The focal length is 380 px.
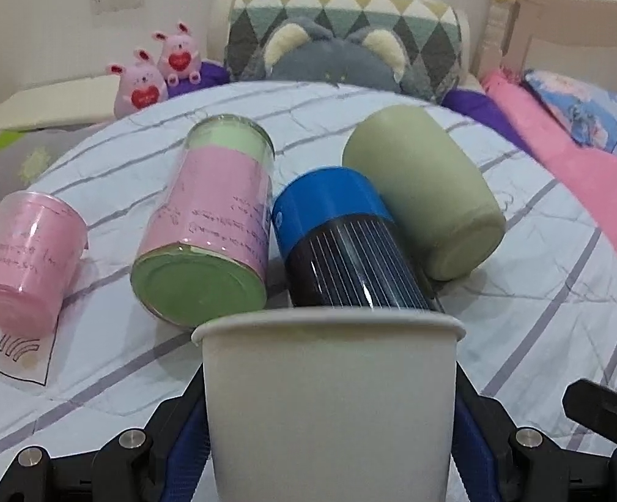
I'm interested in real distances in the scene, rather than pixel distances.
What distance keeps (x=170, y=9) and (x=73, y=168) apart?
1.07m

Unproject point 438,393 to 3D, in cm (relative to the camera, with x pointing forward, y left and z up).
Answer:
(8.0, -3.0, -3.3)

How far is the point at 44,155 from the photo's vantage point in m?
0.85

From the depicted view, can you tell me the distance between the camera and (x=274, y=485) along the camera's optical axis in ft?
0.23

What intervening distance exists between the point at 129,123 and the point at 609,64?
1.47 metres

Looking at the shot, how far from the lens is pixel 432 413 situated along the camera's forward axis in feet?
0.26

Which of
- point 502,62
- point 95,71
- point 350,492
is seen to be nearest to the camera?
point 350,492

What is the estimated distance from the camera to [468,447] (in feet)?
0.25

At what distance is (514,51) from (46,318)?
1.34 m

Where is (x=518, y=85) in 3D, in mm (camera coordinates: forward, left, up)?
(990, -663, 539)

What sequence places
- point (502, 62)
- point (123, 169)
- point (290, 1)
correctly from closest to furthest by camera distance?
point (123, 169) → point (290, 1) → point (502, 62)

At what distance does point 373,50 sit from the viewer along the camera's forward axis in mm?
835

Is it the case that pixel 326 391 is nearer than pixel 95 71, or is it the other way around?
pixel 326 391

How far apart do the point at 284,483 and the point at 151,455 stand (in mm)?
30

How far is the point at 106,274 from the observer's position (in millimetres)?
216

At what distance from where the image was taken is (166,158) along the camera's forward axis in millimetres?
314

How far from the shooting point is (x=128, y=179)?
0.955ft

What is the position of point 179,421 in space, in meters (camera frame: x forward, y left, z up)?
(0.082, 0.032, -0.041)

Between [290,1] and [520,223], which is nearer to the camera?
[520,223]

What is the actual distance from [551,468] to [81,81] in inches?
65.12

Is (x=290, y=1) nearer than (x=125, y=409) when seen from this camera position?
No

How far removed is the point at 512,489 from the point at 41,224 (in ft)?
0.77

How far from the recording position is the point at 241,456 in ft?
0.25
